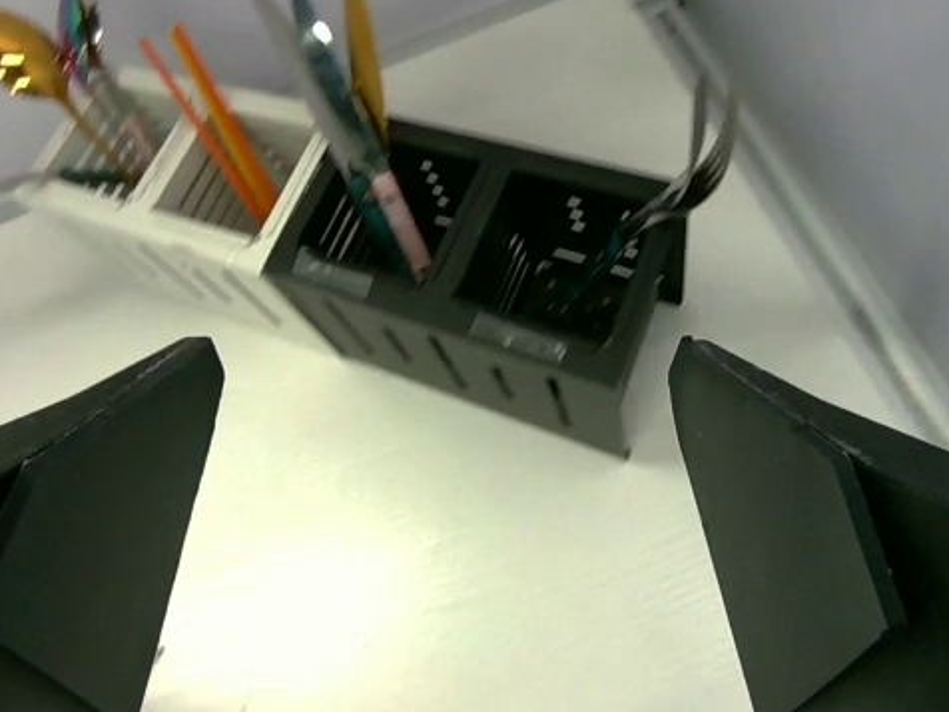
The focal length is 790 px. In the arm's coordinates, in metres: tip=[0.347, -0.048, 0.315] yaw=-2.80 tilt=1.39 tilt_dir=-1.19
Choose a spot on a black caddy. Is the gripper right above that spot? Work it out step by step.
Black caddy: pixel (407, 320)
Going straight down, the gripper lands at: (580, 578)
Error right in the image ≈ -0.062 m
Error up in the image ≈ 0.100 m
Image right, in the arm's axes = (cos(yaw), sin(yaw)) = (cos(-2.80), sin(-2.80)) = (-0.942, -0.335)
Image up, in the arm's axes = (-sin(yaw), cos(yaw)) = (0.335, -0.942)
Move = error right * image right + error up * image up = -0.062 * (-0.942, -0.335) + 0.100 * (0.335, -0.942) = (0.092, -0.073) m
Goal = tip + move = (0.347, -0.048) + (0.092, -0.073) = (0.439, -0.121) m
Distance to move = sqrt(0.092^2 + (-0.073)^2) = 0.117 m
Lined up (within 0.02 m)? 0.117 >= 0.02, so no
